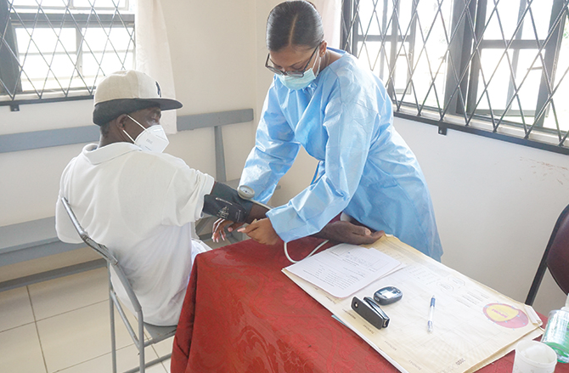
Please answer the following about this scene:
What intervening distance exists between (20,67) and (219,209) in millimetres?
1863

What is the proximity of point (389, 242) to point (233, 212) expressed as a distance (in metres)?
0.48

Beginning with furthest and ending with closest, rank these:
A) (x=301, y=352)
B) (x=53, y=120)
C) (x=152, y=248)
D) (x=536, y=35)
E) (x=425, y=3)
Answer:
1. (x=53, y=120)
2. (x=425, y=3)
3. (x=536, y=35)
4. (x=152, y=248)
5. (x=301, y=352)

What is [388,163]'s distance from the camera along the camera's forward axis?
4.46 feet

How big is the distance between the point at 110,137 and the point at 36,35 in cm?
161

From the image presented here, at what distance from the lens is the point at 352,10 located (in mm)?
2492

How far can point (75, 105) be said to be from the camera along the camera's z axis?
8.30 ft

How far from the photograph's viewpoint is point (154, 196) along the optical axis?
3.94 ft

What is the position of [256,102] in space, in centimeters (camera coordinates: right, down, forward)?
(-21, -63, 318)

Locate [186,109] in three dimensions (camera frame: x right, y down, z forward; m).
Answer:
(-0.67, -0.53, 2.91)

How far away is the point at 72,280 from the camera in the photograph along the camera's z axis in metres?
2.60

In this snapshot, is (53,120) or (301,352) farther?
(53,120)

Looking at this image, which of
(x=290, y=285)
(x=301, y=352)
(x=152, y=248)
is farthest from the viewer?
(x=152, y=248)

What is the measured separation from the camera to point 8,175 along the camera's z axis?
242 centimetres

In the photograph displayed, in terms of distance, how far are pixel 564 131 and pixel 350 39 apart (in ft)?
4.39

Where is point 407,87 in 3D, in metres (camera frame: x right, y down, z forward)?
(0.65, -0.52, 2.22)

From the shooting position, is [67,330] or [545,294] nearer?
[545,294]

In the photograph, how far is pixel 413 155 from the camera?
1.44 m

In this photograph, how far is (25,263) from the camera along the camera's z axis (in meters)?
2.58

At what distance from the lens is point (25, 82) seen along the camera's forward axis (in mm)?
2462

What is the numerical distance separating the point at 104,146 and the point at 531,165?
1.59 meters

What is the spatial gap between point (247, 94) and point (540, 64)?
1975mm

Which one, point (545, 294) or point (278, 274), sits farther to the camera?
point (545, 294)
